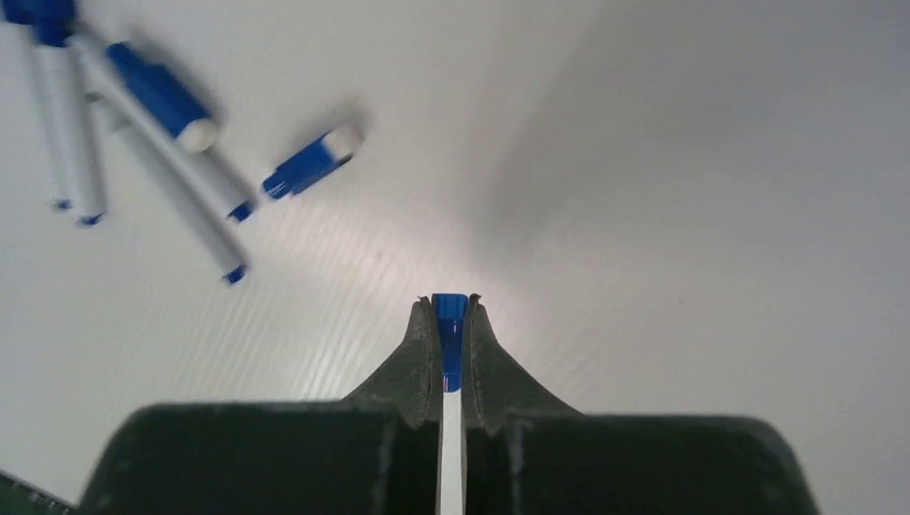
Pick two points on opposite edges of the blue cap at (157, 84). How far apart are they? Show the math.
Physical span ≈ 1.5 cm
Opposite edges: (140, 101), (170, 72)
Apparent span = √((170 - 140)² + (101 - 72)²) = 42 px
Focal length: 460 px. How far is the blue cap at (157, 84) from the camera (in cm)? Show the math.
Depth = focal length × physical span / apparent span = 460 × 1.5 / 42 = 16.4 cm
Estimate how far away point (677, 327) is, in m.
0.18
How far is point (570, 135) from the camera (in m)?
0.15
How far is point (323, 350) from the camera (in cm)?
21.3
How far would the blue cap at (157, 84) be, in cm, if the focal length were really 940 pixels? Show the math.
Depth = focal length × physical span / apparent span = 940 × 1.5 / 42 = 33.6 cm
